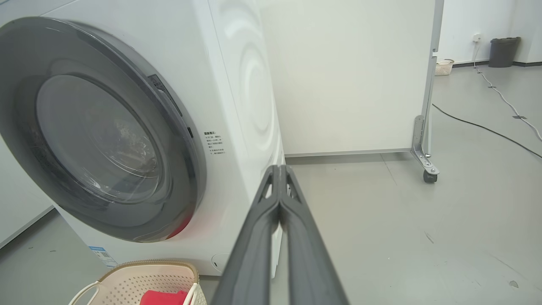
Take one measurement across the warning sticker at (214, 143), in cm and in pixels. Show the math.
Physical size ≈ 4.0 cm
Edge pixels: (212, 131), (216, 154)
Size in the image = √((216 - 212)² + (154 - 131)²) = 23 px
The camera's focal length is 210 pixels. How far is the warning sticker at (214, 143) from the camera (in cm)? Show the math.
Depth = focal length · physical size / size in the image = 210 · 4.0 / 23 = 36.5 cm
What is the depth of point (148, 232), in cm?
44.3
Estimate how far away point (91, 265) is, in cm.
70.3
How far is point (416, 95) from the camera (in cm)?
68.9
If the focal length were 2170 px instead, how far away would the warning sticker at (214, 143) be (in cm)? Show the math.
Depth = focal length · physical size / size in the image = 2170 · 4.0 / 23 = 377.4 cm
